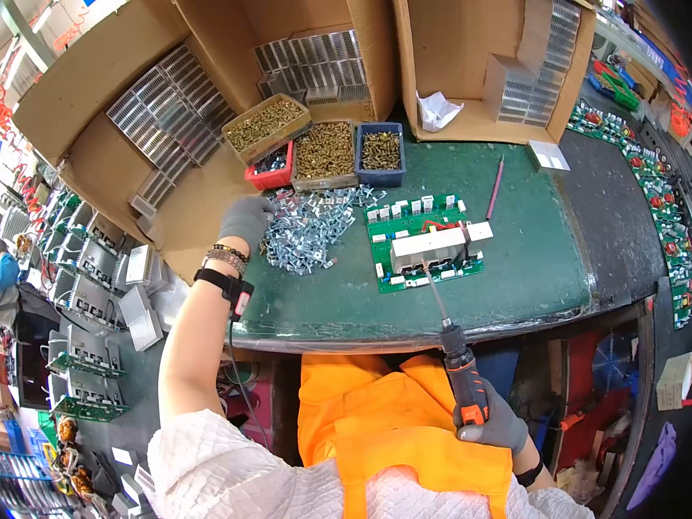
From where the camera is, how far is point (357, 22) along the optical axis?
0.319 meters

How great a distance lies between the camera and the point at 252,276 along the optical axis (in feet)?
1.559

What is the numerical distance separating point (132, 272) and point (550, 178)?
99.6 cm

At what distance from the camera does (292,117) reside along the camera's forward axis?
1.616 ft

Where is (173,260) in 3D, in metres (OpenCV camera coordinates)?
(-0.391, 0.006, 0.515)

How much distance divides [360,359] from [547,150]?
0.665 metres

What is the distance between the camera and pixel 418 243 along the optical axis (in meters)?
0.367

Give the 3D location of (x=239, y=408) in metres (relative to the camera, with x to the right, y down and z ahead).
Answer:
(-0.349, 0.512, 0.746)

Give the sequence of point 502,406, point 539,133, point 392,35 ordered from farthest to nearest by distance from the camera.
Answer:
1. point 539,133
2. point 392,35
3. point 502,406

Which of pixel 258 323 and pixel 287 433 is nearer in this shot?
pixel 258 323

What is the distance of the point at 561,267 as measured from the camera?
0.398 metres

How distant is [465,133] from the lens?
52.0 cm

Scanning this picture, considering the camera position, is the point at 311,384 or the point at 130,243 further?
the point at 130,243

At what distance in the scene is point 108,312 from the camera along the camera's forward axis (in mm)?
450

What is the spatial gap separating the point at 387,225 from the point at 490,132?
37.3 cm

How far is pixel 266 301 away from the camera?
45.5 centimetres

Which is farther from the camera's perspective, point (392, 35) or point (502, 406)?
point (392, 35)

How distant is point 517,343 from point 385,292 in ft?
3.413

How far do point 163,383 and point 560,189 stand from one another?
0.810 meters

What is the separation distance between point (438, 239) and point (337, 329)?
210mm

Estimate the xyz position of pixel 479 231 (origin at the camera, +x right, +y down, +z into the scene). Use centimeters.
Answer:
(19.9, -4.0, 35.9)

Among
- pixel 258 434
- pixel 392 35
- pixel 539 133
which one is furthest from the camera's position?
pixel 258 434

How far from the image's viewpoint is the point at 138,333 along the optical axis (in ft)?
1.437
